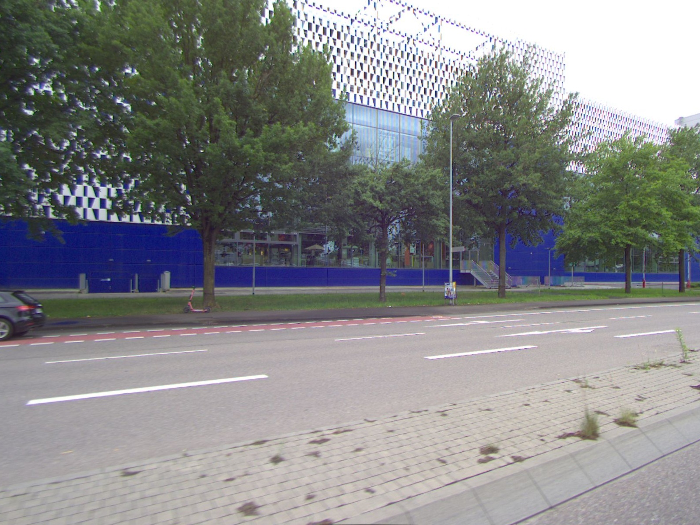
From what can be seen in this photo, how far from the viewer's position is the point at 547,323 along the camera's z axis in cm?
1370

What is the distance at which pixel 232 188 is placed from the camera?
2225 centimetres

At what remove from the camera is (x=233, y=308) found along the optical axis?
20144 mm

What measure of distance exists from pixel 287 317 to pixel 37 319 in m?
8.38

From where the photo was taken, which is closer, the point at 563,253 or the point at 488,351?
the point at 488,351

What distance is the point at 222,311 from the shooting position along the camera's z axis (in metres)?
19.2

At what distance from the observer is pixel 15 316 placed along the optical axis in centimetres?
1227

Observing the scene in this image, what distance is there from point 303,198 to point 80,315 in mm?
10469

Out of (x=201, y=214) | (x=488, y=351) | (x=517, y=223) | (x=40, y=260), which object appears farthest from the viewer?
(x=517, y=223)

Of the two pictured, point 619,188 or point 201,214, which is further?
point 619,188

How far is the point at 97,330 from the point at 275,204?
10.5 meters

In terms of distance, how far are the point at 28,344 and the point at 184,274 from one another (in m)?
24.1

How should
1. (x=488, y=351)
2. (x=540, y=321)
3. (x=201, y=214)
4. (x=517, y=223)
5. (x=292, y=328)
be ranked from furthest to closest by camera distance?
(x=517, y=223)
(x=201, y=214)
(x=540, y=321)
(x=292, y=328)
(x=488, y=351)

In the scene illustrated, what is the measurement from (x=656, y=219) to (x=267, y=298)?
106 ft

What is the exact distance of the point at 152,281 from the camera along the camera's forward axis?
3334 centimetres

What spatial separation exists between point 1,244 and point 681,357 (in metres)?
36.3

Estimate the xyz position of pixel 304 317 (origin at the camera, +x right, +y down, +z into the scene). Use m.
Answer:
(-1.87, 2.18, 17.86)

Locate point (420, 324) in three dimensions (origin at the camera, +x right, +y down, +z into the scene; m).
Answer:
(2.33, 1.97, 14.14)

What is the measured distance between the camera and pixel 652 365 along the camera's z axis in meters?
5.85

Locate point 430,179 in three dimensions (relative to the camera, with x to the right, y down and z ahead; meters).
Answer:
(4.86, -4.80, 25.84)

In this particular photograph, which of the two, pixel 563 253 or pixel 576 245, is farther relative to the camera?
pixel 563 253

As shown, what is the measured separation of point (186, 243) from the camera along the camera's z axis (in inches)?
1356

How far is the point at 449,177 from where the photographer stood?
28374mm
